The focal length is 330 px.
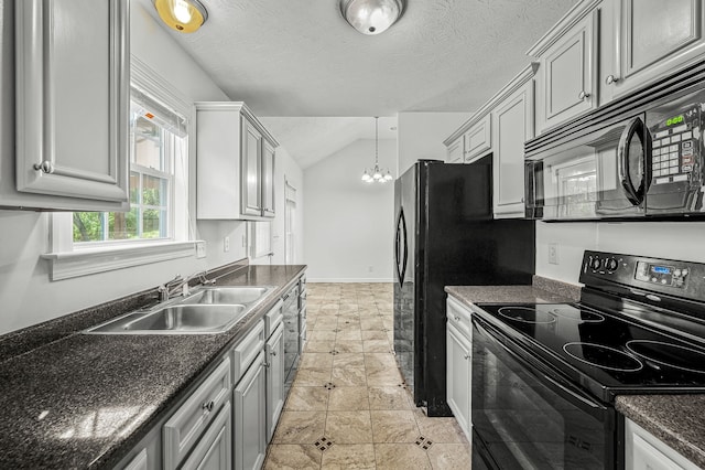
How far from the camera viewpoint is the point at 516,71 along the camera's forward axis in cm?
250

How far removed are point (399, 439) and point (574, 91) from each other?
201 cm

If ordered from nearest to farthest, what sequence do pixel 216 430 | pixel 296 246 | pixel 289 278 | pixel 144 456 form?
pixel 144 456, pixel 216 430, pixel 289 278, pixel 296 246

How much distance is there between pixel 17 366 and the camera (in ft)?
3.08

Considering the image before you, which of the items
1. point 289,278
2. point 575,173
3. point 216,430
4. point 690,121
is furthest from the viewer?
point 289,278

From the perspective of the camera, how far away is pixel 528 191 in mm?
1660

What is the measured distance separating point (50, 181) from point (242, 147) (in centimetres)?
167

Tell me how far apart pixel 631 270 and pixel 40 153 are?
201 cm

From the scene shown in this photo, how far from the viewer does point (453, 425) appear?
212 centimetres

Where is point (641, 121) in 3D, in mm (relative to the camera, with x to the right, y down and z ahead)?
(904, -353, 1042)

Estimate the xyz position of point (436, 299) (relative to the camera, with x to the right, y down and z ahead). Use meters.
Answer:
(0.55, 0.42, 2.19)

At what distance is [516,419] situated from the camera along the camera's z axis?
47.3 inches

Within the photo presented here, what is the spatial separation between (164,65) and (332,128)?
12.1ft

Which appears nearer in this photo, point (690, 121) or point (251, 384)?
point (690, 121)

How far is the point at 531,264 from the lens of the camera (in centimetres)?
220

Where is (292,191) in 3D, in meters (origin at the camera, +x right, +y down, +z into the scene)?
(-1.10, -0.80, 6.11)

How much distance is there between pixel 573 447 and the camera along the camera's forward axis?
0.90 m

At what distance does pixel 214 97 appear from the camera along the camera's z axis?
2584 mm

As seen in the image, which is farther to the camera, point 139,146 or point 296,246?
point 296,246

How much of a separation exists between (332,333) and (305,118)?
274 cm

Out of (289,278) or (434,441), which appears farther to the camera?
(289,278)

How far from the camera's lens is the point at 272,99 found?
2969 mm

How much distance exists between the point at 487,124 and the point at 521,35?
527 mm
